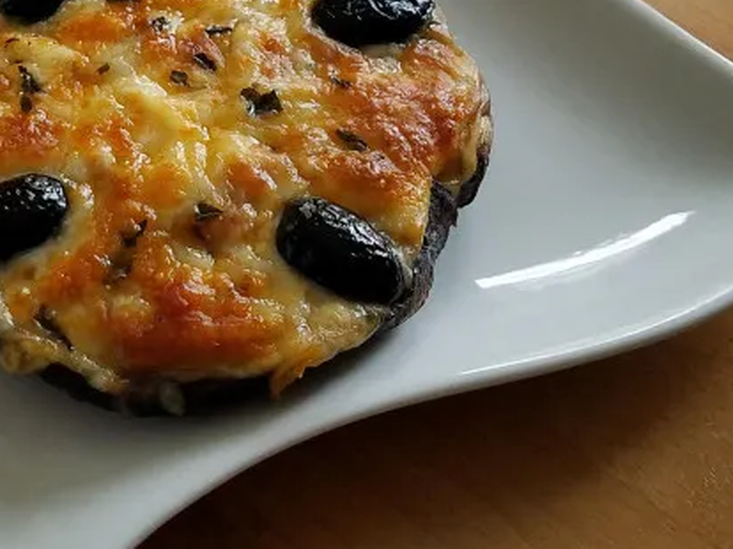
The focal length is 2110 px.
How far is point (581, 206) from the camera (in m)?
0.357
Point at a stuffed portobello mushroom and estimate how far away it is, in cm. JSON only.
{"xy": [185, 156], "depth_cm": 33.5}
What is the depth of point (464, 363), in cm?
32.6
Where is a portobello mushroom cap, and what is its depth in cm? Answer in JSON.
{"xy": [158, 392], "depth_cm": 31.7}
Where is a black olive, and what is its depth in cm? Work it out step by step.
Pixel: (340, 252)
Edges: (280, 215), (406, 291)
Size in the image = sqrt((406 - 280)^2 + (291 - 215)^2) = 147 px
True size: about 2.3 cm
Depth = focal length * true size / size in the image = 2110 * 2.3 / 147 = 33.0 cm
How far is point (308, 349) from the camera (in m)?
0.318
